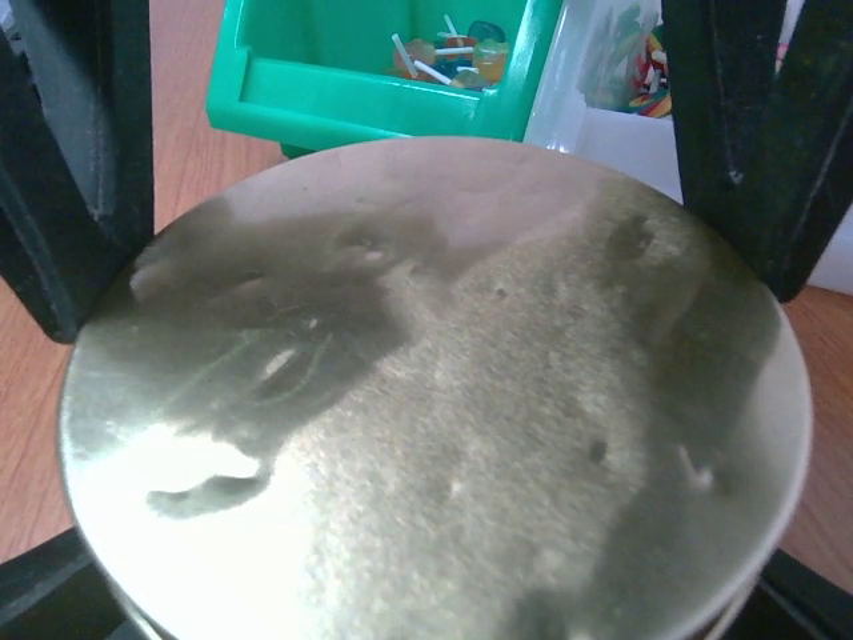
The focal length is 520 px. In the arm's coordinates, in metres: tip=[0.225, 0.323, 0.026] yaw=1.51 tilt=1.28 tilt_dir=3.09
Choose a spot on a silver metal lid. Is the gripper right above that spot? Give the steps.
Silver metal lid: pixel (440, 387)
Going straight down, the gripper lands at: (433, 504)
Offset right in the picture ≈ 0.002 m
Offset up in the picture ≈ -0.010 m (measured parallel to the ground, though from here the point appears above the landing spot)
Picture right, in the arm's axes = (cos(yaw), sin(yaw)) = (cos(1.51), sin(1.51)) = (0.061, 0.998)
Picture up, in the arm's axes = (-sin(yaw), cos(yaw)) = (-0.998, 0.061)
Move = offset right × picture right + offset up × picture up = 0.002 × (0.061, 0.998) + (-0.010) × (-0.998, 0.061) = (0.010, 0.001) m
New position = tip + move = (0.225, 0.323) + (0.010, 0.001) = (0.235, 0.324) m
Distance to move = √(0.010² + 0.001²) = 0.010 m
Lined up (within 0.02 m)? 0.010 < 0.02, so yes
